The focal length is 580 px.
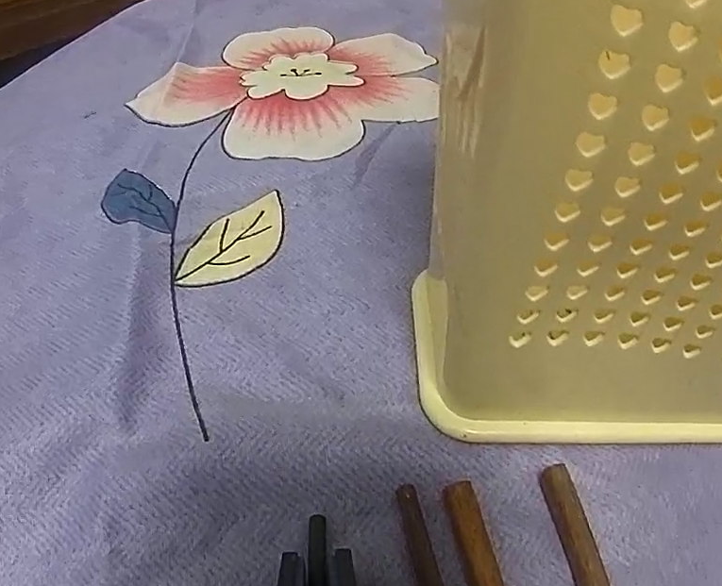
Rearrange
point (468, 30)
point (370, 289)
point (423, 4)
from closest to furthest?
point (468, 30) → point (370, 289) → point (423, 4)

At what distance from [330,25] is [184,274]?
0.241 m

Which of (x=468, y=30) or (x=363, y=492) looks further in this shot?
(x=363, y=492)

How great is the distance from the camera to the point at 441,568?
4.69 inches

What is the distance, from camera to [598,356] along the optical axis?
0.123 m

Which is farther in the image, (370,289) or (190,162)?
(190,162)

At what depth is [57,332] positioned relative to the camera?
16.4cm

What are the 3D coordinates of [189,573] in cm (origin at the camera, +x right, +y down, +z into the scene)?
(-3.9, 6.2, 11.5)

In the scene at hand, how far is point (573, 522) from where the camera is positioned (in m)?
0.124

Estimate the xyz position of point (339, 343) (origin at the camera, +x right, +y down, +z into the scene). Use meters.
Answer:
(-0.006, 0.014, 0.164)

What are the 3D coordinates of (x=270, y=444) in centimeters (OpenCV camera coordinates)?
(-2.3, 3.8, 13.9)

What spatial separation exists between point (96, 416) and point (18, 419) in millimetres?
26

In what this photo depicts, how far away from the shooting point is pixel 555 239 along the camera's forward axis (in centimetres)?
9.9

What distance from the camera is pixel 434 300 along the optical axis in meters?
0.154

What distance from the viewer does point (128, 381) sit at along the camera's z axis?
0.151m

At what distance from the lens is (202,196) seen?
0.696ft

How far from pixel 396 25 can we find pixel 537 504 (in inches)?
12.50

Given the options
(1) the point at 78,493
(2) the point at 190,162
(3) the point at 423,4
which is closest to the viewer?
(1) the point at 78,493

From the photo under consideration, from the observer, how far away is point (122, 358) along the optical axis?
0.157m

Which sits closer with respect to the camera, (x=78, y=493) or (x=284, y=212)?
(x=78, y=493)

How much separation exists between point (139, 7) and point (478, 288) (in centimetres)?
36.0

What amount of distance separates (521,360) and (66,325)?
5.30 inches

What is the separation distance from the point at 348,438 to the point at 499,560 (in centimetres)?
4.8
